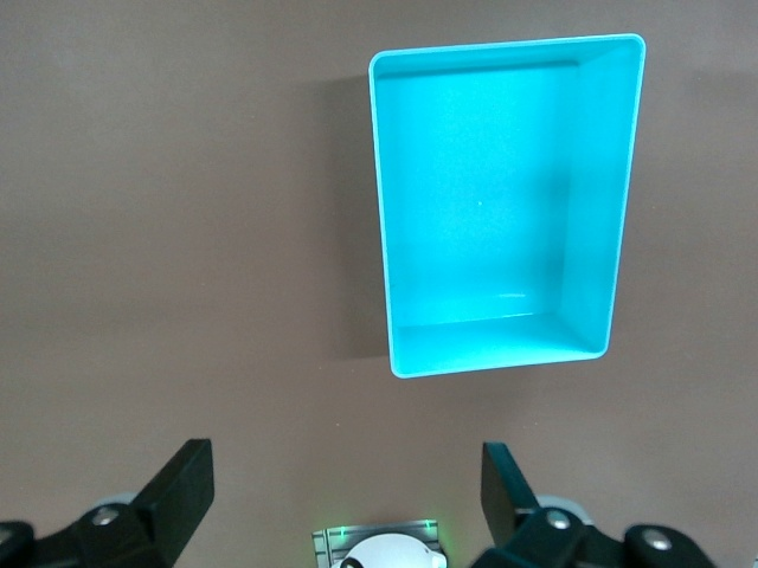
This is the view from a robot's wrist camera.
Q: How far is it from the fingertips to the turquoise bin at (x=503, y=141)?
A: 17.3 inches.
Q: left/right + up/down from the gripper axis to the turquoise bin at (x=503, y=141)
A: Right by 6.0 inches and up by 7.1 inches.
